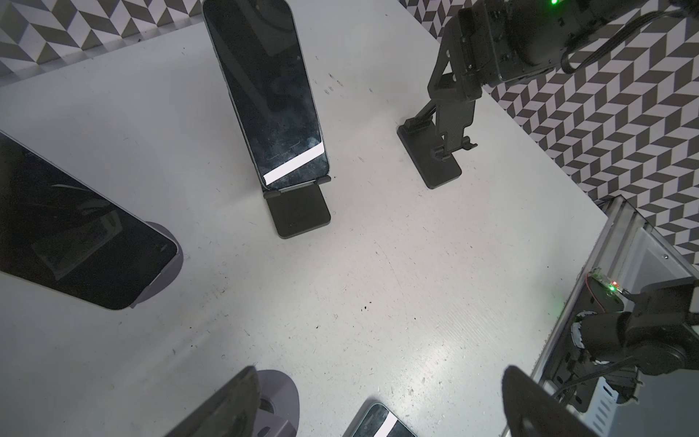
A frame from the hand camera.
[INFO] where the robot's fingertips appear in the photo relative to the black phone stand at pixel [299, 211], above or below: Below.
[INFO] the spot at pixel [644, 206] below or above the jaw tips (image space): Above.
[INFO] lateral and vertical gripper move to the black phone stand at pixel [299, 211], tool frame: 9.4cm left; 3.4cm down.
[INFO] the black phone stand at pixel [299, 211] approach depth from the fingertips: 23.9cm.
